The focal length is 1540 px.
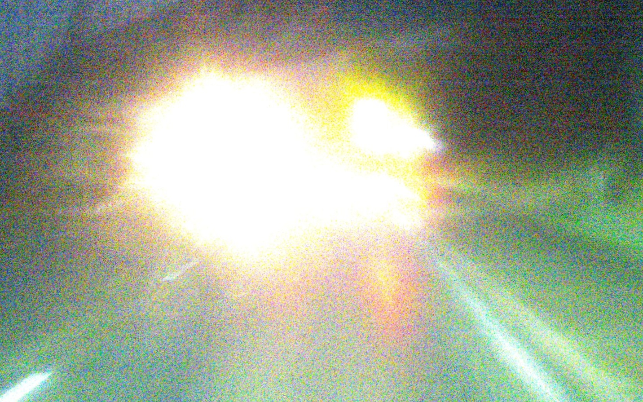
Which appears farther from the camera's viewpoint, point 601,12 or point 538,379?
point 601,12

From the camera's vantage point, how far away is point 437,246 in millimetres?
25515

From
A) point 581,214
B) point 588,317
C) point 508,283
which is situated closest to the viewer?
point 588,317

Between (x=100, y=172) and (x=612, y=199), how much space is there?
142 ft

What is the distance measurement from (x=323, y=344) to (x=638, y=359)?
9.19ft

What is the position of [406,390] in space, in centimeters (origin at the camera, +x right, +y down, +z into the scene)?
(57, 127, 1040)

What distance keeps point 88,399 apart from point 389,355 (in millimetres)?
3161

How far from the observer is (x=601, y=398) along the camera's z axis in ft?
33.2

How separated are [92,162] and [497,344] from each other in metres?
61.0

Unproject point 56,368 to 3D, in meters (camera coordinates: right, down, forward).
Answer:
(-1.90, 1.19, 11.07)

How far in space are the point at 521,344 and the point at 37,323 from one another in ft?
15.0

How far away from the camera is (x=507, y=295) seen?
54.2ft

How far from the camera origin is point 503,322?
14044 mm

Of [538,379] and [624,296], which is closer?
[538,379]

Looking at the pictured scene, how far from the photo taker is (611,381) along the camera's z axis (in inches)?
391

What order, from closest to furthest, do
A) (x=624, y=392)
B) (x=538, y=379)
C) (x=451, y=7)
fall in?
1. (x=624, y=392)
2. (x=538, y=379)
3. (x=451, y=7)

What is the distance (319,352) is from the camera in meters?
11.9

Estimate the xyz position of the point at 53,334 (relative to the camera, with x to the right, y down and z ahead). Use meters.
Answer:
(-2.29, 1.14, 13.24)

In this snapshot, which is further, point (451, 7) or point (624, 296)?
point (451, 7)

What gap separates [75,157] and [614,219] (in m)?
47.3

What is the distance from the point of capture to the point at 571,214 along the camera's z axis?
31.7 m

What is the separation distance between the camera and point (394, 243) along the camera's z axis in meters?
25.5

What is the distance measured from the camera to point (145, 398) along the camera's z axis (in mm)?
9822
